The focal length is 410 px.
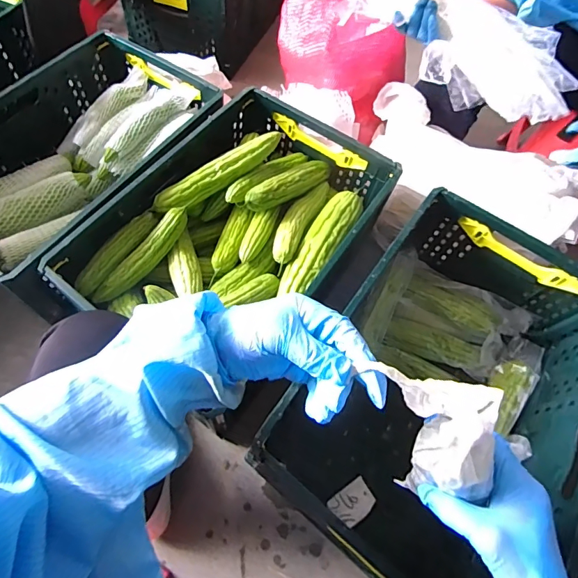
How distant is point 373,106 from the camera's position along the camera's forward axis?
97.1 cm

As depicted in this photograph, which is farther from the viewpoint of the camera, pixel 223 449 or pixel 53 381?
pixel 223 449

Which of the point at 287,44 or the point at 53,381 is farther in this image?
the point at 287,44

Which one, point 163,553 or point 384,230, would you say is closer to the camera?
point 163,553

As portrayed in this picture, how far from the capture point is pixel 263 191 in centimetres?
78.0

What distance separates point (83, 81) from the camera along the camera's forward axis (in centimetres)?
95.7

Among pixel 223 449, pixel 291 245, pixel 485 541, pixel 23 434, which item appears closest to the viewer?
pixel 23 434

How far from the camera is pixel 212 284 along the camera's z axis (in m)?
0.78

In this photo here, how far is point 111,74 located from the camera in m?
1.00

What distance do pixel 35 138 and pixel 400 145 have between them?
909 mm

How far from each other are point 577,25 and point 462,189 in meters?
0.39

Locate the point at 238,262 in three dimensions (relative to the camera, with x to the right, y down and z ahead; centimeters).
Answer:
(-10.5, -6.1, 80.7)

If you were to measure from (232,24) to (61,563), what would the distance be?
1.36 meters

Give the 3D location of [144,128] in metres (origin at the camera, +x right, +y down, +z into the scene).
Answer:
(-0.343, -0.384, 0.885)

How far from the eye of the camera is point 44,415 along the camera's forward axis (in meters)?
0.33

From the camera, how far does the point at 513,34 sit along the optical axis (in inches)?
24.11

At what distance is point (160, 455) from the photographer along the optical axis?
355 millimetres

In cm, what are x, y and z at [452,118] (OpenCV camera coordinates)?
(40.6, -43.8, 100.0)

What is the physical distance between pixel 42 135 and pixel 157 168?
0.44 metres

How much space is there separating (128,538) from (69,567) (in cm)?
6.1

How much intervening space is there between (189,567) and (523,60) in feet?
3.33

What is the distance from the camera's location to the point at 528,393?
3.008 feet

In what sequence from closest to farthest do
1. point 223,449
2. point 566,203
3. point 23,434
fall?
point 23,434 < point 223,449 < point 566,203
